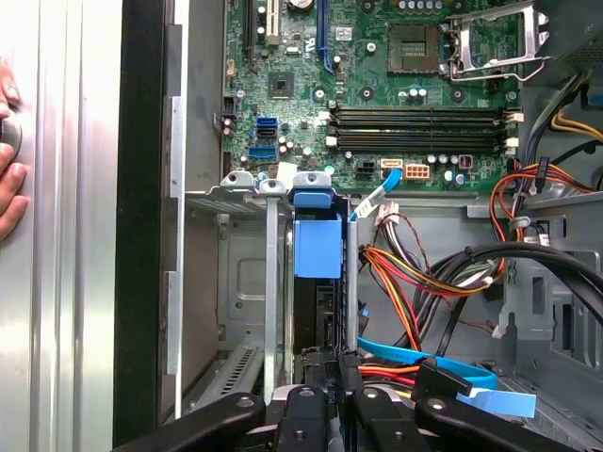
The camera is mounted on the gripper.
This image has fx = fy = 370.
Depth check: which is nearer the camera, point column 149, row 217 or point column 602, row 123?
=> point column 149, row 217
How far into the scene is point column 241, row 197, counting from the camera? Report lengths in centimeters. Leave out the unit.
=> 20.1
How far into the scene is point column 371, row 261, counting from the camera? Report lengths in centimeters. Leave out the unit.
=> 27.8
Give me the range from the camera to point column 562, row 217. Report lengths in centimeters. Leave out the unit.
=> 25.4
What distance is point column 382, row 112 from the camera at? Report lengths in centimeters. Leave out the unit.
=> 30.7
